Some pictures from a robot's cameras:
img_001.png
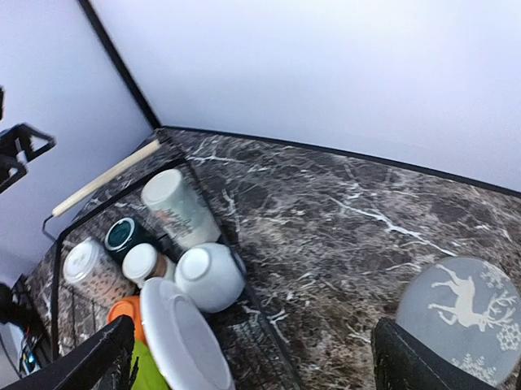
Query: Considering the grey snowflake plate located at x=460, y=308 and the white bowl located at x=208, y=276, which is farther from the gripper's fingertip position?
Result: the grey snowflake plate
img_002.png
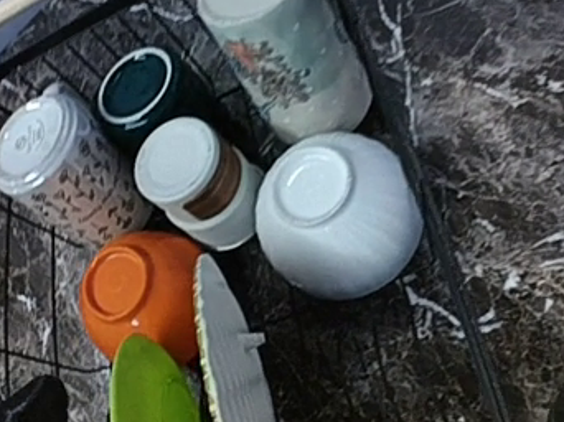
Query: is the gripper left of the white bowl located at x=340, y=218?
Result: yes
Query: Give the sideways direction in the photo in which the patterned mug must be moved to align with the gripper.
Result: right
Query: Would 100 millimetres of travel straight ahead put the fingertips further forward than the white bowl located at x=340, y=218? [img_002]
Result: no
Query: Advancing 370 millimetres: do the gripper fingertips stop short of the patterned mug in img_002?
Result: no
